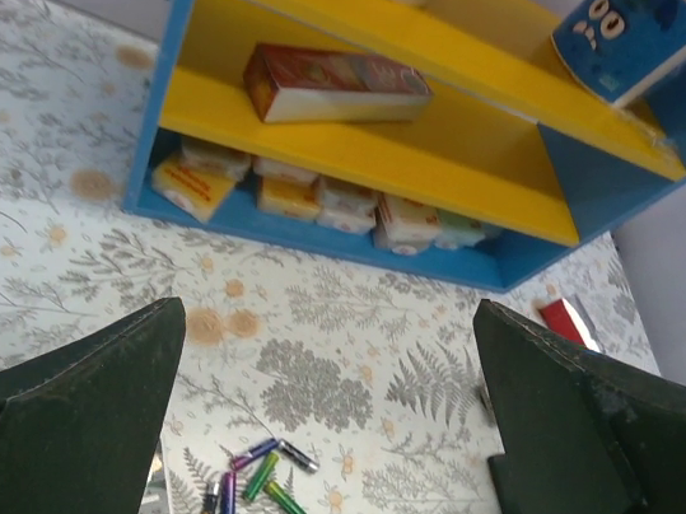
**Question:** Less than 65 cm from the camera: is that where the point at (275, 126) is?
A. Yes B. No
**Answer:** A. Yes

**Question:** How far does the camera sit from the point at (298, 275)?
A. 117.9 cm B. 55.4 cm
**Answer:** B. 55.4 cm

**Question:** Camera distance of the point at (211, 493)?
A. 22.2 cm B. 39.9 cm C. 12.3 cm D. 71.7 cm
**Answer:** B. 39.9 cm

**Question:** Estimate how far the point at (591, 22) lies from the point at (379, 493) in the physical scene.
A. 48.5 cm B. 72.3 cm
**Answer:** A. 48.5 cm

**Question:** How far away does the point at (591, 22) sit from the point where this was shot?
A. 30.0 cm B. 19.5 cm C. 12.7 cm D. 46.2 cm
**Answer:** D. 46.2 cm

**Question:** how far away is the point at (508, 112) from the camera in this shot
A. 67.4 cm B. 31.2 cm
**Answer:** A. 67.4 cm

